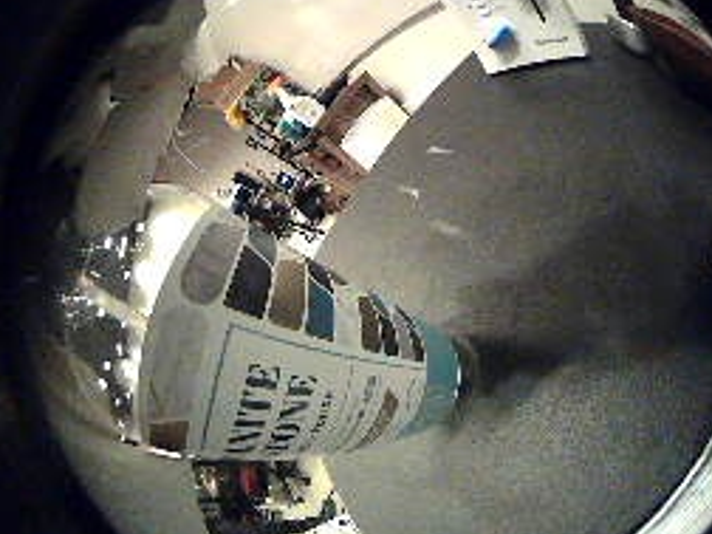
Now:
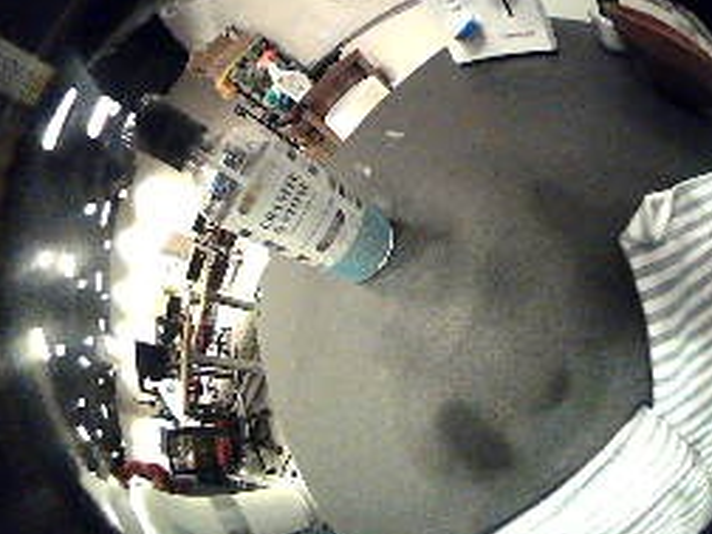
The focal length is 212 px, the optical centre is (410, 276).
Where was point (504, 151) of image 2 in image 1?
[567, 162]
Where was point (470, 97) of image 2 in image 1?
[510, 108]
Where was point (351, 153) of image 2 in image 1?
[387, 174]
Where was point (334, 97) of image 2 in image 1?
[349, 122]
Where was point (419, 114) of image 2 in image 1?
[458, 129]
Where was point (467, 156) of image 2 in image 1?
[529, 169]
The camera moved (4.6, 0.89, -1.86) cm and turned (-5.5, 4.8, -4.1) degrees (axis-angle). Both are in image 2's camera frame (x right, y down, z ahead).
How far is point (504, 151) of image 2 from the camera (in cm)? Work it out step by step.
Same point in image 1: (567, 162)
Lens distortion: too large to triangulate
Depth by eye ≈ 16.0 cm
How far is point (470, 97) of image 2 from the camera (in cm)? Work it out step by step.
Same point in image 1: (510, 108)
Lens distortion: too large to triangulate
Depth by eye ≈ 20.8 cm
